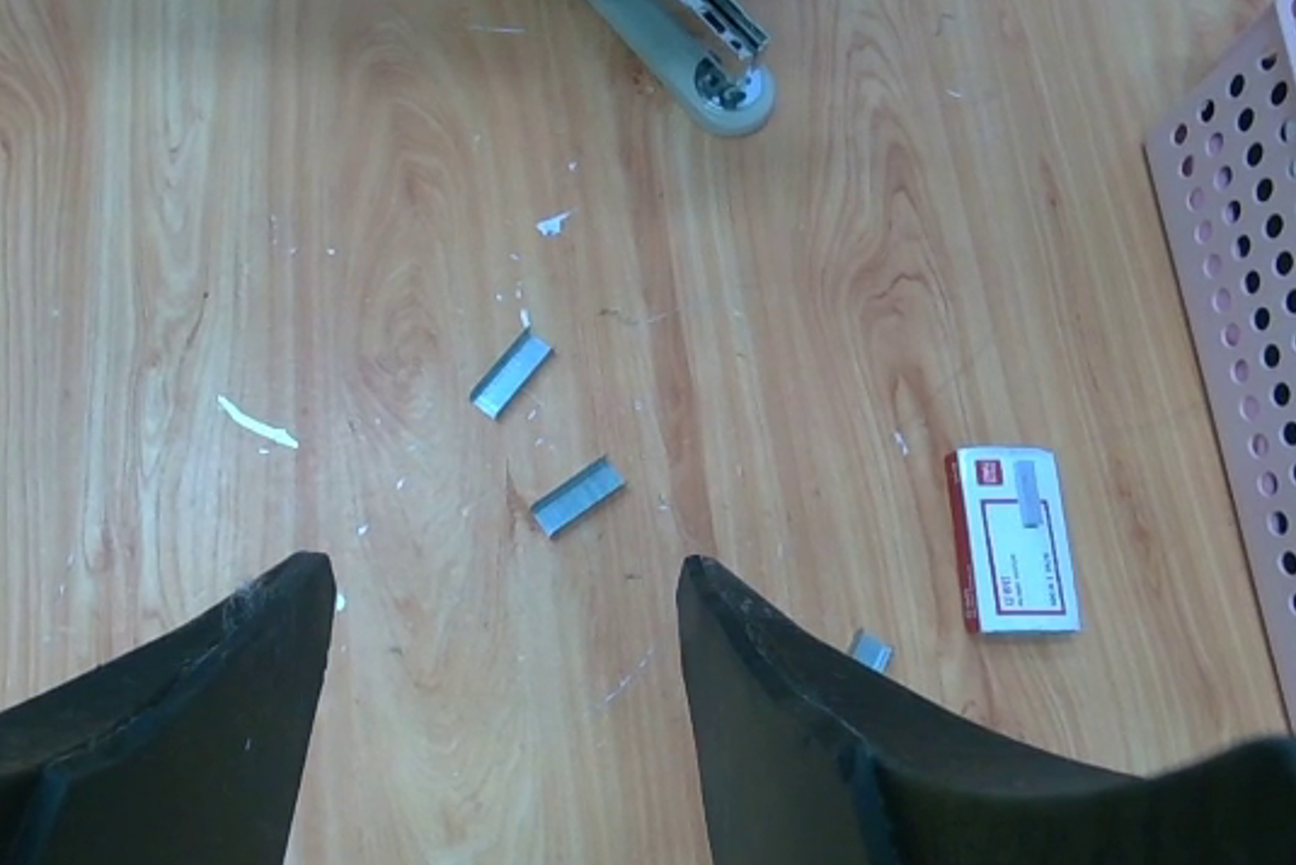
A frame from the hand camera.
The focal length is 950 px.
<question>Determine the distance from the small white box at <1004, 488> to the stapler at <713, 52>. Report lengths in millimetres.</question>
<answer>201 millimetres.</answer>
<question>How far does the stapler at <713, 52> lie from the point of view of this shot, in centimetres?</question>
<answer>36.9 centimetres.</answer>
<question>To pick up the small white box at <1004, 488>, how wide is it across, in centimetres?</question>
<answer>4.2 centimetres.</answer>
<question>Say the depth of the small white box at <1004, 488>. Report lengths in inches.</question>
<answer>13.7 inches.</answer>
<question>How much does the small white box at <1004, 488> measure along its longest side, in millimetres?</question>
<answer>68 millimetres.</answer>
